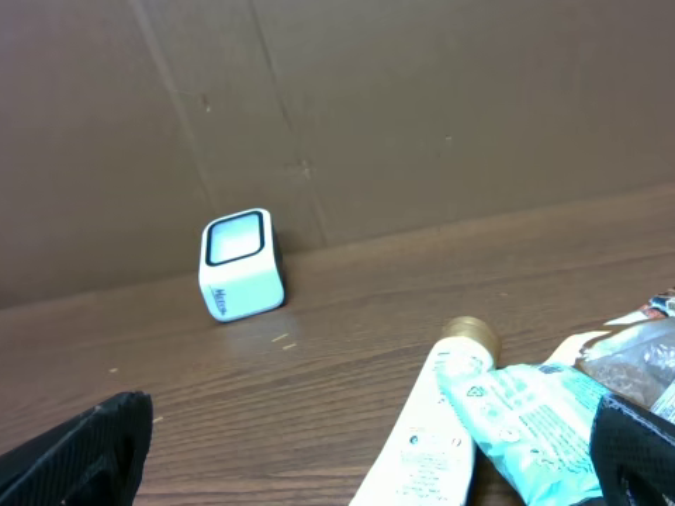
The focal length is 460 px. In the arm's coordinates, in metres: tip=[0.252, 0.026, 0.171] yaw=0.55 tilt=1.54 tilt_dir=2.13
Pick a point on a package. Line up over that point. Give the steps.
Package: pixel (528, 405)
Spot straight below the gripper: below the image
Offset right in the image ≈ 0.057 m
Offset up in the image ≈ 0.118 m
Image right, in the arm's axes = (cos(yaw), sin(yaw)) = (cos(0.55), sin(0.55)) = (0.853, 0.523)
Image up, in the arm's axes = (-sin(yaw), cos(yaw)) = (-0.523, 0.853)
Move = offset right × image right + offset up × image up = 0.057 × (0.853, 0.523) + 0.118 × (-0.523, 0.853) = (-0.013, 0.130) m
Goal = tip + move = (0.252, 0.026) + (-0.013, 0.130) = (0.239, 0.156) m
Length of the move = √((-0.013)² + 0.130²) = 0.131 m
Lined up already (within 0.02 m)? 0.131 ≥ 0.02, so no
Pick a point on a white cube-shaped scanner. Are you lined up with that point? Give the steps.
White cube-shaped scanner: pixel (239, 273)
Spot straight below the gripper: below the image
Offset right in the image ≈ -0.187 m
Offset up in the image ≈ 0.381 m
Image right, in the arm's axes = (cos(yaw), sin(yaw)) = (cos(0.55), sin(0.55)) = (0.853, 0.523)
Image up, in the arm's axes = (-sin(yaw), cos(yaw)) = (-0.523, 0.853)
Move = offset right × image right + offset up × image up = -0.187 × (0.853, 0.523) + 0.381 × (-0.523, 0.853) = (-0.359, 0.227) m
Goal = tip + move = (0.252, 0.026) + (-0.359, 0.227) = (-0.107, 0.253) m
Length of the move = √((-0.359)² + 0.227²) = 0.425 m
Lined up (within 0.02 m)? 0.425 ≥ 0.02, so no
